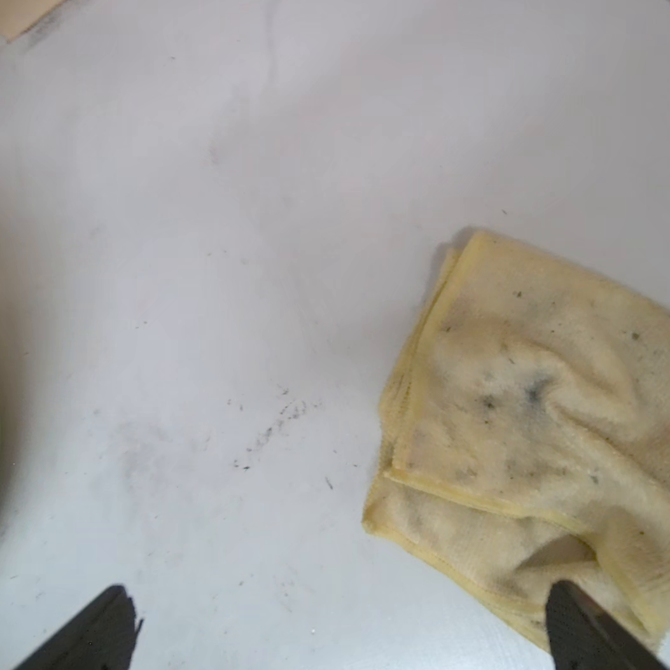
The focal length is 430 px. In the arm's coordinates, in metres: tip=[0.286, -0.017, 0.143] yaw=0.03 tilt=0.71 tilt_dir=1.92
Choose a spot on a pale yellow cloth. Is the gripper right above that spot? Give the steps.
Pale yellow cloth: pixel (581, 424)
Going straight down, the gripper lands at: (395, 530)
Gap right in the image ~ 0.088 m
Gap up in the image ~ 0.047 m
Image right, in the arm's axes = (cos(yaw), sin(yaw)) = (cos(0.03), sin(0.03)) = (1.000, 0.030)
Image up, in the arm's axes = (-sin(yaw), cos(yaw)) = (-0.030, 1.000)
Move = gap right * image right + gap up * image up = 0.088 * (1.000, 0.030) + 0.047 * (-0.030, 1.000) = (0.087, 0.050) m
Goal = tip + move = (0.286, -0.017) + (0.087, 0.050) = (0.373, 0.033) m
Length of the move = sqrt(0.087**2 + 0.050**2) = 0.100 m
Lined up (within 0.02 m)? 0.100 >= 0.02, so no
